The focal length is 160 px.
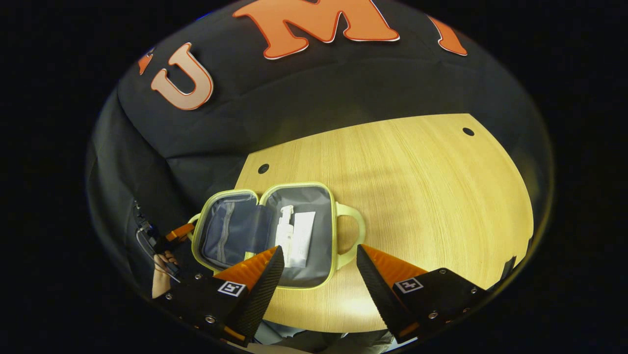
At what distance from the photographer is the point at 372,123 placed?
0.577 m

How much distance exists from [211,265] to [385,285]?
19.58 inches

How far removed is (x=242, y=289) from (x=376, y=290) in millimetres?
90

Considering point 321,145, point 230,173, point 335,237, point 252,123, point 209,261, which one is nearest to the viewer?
point 335,237

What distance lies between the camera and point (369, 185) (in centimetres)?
43.8

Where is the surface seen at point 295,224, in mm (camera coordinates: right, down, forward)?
(-49, 124, 387)

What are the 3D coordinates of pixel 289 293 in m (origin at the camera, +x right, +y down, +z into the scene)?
(-0.068, 0.335, 0.312)

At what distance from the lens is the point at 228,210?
0.483 m

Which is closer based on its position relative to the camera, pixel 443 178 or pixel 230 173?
pixel 443 178

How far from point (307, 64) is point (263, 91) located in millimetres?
164

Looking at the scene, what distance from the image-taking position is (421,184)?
0.373m

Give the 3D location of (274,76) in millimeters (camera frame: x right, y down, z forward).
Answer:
(-115, -341, 347)

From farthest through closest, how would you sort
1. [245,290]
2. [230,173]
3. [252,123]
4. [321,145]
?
[230,173] → [321,145] → [252,123] → [245,290]

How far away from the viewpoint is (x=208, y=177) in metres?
0.706

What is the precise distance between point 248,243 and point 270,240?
0.209 ft

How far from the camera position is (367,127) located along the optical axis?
22.62 inches

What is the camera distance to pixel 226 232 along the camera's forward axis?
42.6 cm

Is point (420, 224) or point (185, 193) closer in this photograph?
point (420, 224)

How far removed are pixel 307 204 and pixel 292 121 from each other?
349mm

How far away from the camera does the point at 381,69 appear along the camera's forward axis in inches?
12.50

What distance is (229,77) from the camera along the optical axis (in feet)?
1.029

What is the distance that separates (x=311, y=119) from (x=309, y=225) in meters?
0.416
